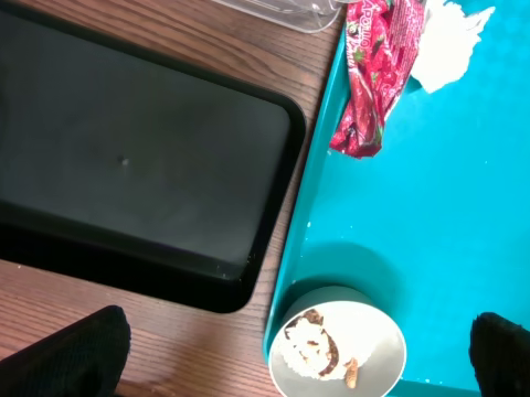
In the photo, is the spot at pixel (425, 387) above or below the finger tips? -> Below
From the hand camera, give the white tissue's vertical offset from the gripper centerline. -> Up by 7.0 centimetres
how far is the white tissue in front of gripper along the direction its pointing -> 20.8 centimetres
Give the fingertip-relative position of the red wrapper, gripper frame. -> Right by 5.9 centimetres / up by 7.4 centimetres / forward by 21.3 centimetres
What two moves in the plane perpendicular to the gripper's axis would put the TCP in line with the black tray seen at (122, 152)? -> Left by 14.8 centimetres / down by 2.3 centimetres
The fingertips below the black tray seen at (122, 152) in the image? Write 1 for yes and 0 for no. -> 1
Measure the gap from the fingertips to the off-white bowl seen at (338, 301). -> 22.2 centimetres
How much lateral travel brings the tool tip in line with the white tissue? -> Right by 10.7 centimetres
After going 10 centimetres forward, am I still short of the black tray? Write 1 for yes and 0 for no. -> 1
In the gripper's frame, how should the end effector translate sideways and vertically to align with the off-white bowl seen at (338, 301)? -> Right by 3.2 centimetres / down by 14.2 centimetres
